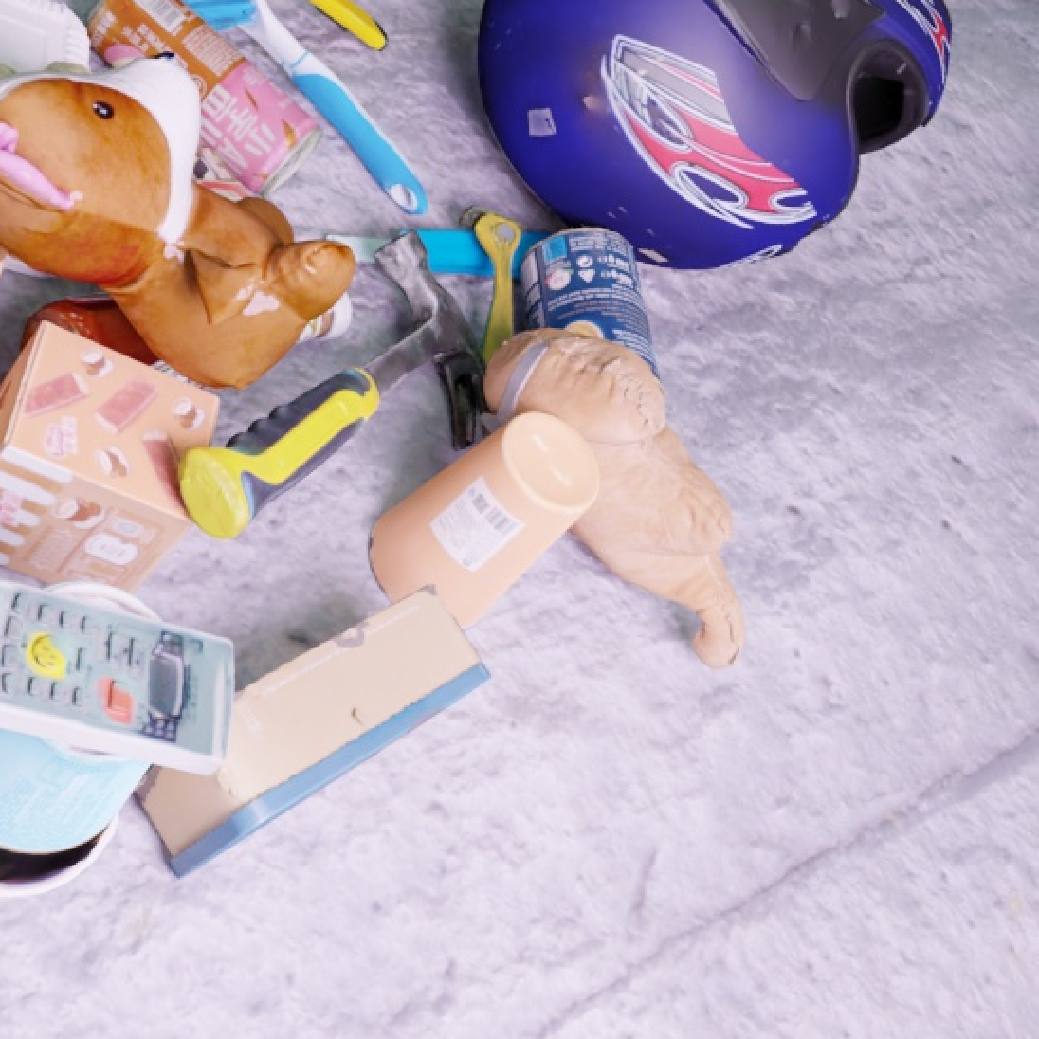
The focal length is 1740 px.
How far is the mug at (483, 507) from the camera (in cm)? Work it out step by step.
Opposite edges: (393, 601), (569, 427)
True span parallel to the image plane ≈ 13.1 cm
Span in the image = √((569 - 393)² + (601 - 427)²) = 247 px
Distance = focal length × true span / span in the image = 1740 × 13.1 / 247 = 92.3 cm
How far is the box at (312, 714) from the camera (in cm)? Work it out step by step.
Opposite edges: (150, 824), (459, 624)
True span parallel to the image plane ≈ 17.2 cm
Span in the image = √((459 - 150)² + (824 - 624)²) = 368 px
Distance = focal length × true span / span in the image = 1740 × 17.2 / 368 = 81.3 cm
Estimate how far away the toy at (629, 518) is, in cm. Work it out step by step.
Opposite edges: (518, 332), (737, 657)
True span parallel to the image plane ≈ 22.0 cm
Span in the image = √((737 - 518)² + (657 - 332)²) = 392 px
Distance = focal length × true span / span in the image = 1740 × 22.0 / 392 = 97.7 cm
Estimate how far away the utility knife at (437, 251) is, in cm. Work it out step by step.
Opposite edges: (324, 235), (548, 235)
True span parallel to the image plane ≈ 14.1 cm
Span in the image = 548 - 324 = 224 px
Distance = focal length × true span / span in the image = 1740 × 14.1 / 224 = 109.5 cm
